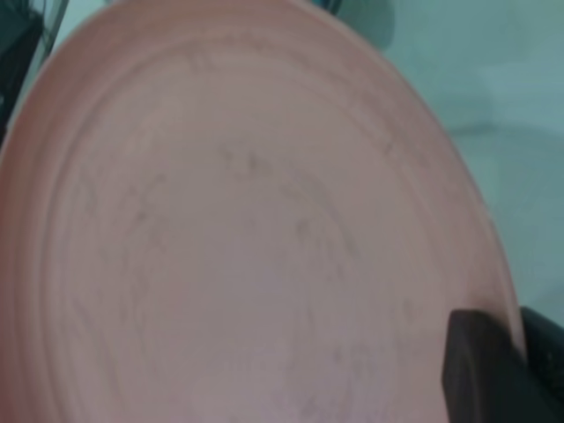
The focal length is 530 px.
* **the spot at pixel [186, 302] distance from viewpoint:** 0.19 m
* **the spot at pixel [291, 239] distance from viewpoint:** 0.17 m
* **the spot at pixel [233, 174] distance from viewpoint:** 0.18 m
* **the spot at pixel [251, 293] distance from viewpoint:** 0.18 m
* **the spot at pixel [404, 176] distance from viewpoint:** 0.15 m
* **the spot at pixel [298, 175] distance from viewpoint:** 0.17 m
